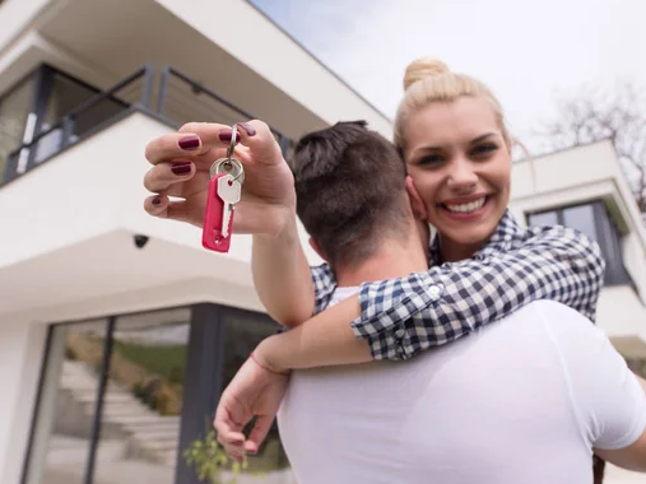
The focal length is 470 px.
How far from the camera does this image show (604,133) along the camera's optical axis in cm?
970

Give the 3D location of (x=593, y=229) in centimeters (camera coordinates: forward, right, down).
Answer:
(927, 538, -24)

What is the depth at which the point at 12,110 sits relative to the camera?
5861 mm

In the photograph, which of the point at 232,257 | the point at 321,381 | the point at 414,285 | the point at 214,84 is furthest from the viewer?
the point at 214,84

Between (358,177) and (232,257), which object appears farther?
(232,257)

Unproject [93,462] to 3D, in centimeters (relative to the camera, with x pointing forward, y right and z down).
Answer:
(513, -248, 239)

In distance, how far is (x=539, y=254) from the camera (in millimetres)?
763

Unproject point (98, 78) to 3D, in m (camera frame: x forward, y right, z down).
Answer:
(5.62, -2.68, -1.96)

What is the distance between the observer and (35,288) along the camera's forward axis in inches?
204

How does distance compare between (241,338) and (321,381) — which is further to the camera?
(241,338)

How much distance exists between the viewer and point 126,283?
5.01 m

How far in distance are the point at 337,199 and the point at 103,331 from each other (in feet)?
18.4

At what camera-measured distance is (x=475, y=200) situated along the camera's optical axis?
0.91 m

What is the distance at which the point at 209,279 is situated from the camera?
4.65 metres

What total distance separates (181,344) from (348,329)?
4.37 meters

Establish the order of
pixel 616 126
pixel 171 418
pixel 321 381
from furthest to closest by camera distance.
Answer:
pixel 616 126, pixel 171 418, pixel 321 381

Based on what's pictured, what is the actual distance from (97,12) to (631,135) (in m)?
10.1

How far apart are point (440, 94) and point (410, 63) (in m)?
0.24

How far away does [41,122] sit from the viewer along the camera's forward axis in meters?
5.31

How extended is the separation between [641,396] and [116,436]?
5.45 metres

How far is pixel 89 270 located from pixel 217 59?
262 centimetres

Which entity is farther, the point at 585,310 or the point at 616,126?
the point at 616,126

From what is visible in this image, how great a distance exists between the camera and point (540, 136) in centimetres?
755
